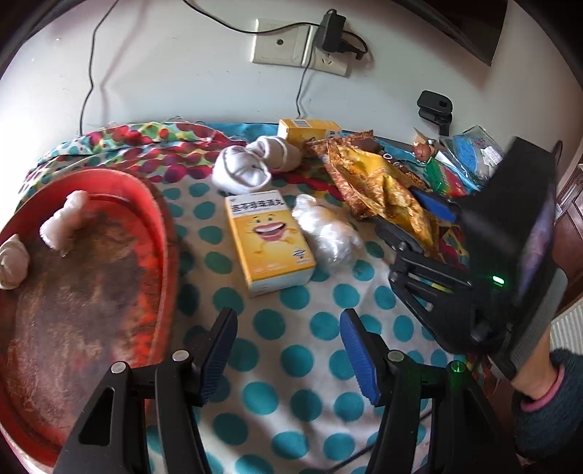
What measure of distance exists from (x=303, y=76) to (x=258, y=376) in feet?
1.400

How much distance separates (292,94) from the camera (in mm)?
330

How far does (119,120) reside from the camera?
26.4 centimetres

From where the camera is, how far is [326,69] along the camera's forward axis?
11.43 inches

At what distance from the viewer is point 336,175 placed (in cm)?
24.0

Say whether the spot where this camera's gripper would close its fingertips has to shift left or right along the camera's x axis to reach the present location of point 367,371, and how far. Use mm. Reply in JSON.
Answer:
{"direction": "right", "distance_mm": 30}

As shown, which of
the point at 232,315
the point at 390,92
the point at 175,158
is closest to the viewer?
the point at 232,315

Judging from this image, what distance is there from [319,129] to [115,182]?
0.263m

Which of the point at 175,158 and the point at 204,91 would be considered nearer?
the point at 175,158

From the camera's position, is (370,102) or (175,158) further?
(370,102)

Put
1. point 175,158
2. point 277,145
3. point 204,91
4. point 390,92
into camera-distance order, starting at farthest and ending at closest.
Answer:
point 390,92 > point 204,91 > point 175,158 > point 277,145

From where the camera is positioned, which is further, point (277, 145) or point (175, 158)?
point (175, 158)

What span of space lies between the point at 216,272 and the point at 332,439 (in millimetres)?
156

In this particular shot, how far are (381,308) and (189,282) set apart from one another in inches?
6.43

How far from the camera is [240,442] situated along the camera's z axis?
10.5cm

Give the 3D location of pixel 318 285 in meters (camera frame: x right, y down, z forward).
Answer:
(0.026, 0.028, 0.187)

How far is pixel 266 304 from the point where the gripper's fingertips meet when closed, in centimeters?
4.2

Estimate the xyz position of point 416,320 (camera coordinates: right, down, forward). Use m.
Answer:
(0.121, 0.065, 0.179)

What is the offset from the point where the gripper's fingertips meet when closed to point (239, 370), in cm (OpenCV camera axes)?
(-3.3, 4.6, 0.4)

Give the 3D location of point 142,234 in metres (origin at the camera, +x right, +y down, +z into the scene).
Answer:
(-0.140, -0.017, 0.184)

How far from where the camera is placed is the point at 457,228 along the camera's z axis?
0.913 feet

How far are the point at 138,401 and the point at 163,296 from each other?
76mm

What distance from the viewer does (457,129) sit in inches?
16.71

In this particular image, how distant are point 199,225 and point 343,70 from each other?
1.183 feet

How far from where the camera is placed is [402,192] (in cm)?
16.9

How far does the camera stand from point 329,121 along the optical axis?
0.284 m

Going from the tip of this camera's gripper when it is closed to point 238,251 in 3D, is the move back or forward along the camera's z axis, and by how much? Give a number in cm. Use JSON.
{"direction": "forward", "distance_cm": 3.3}
